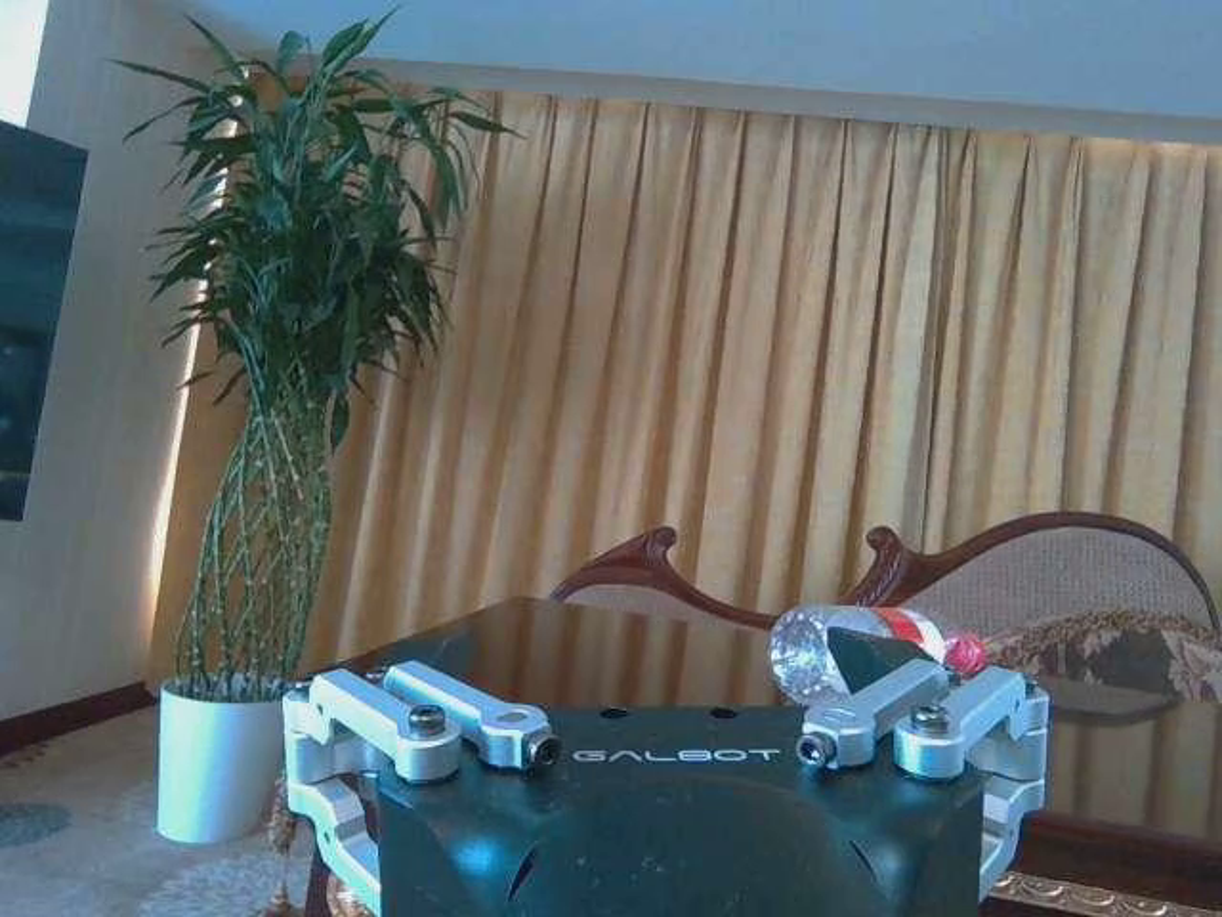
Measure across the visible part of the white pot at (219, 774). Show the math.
Actual size ≈ 34.1 cm
Edge pixels: (217, 842), (223, 703)
Size in the image = √((223 - 217)² + (842 - 703)²) = 139 px
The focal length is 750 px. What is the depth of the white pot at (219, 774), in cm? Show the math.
Distance = focal length · actual size / size in the image = 750 · 34.1 / 139 = 184.0 cm
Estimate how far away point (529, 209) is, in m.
2.607
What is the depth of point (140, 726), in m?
2.406
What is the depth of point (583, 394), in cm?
254.6
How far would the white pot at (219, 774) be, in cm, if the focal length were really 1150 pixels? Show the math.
Distance = focal length · actual size / size in the image = 1150 · 34.1 / 139 = 282.1 cm
